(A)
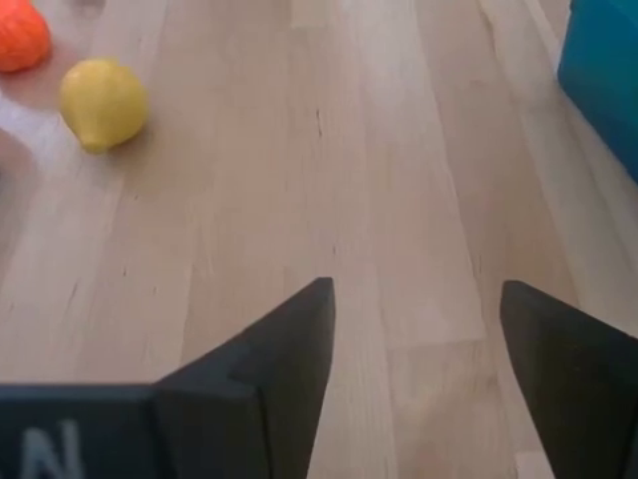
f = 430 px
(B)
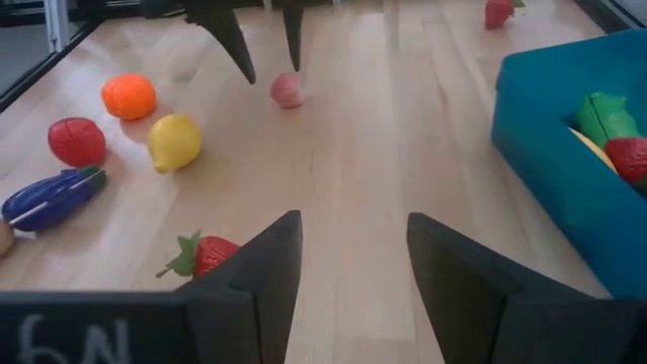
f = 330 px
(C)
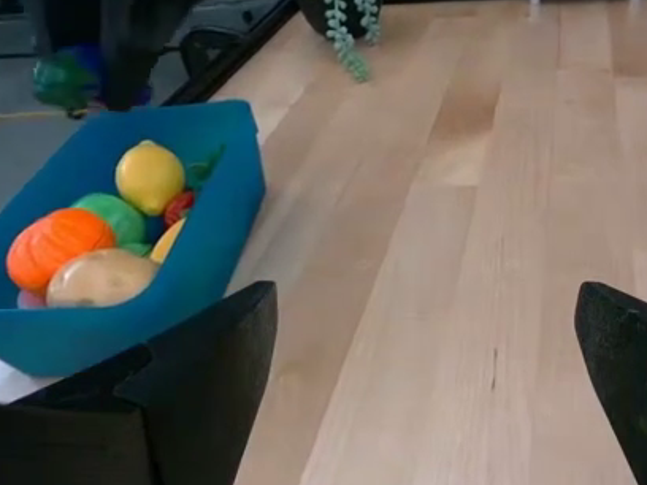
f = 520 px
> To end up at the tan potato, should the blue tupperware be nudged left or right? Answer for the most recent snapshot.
Left
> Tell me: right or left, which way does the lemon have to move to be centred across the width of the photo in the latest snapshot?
Right
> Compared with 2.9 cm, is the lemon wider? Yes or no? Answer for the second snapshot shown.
Yes
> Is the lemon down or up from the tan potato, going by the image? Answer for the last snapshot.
Up
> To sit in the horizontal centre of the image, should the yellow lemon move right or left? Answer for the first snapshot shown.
Right
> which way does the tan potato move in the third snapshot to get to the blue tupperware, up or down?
Up
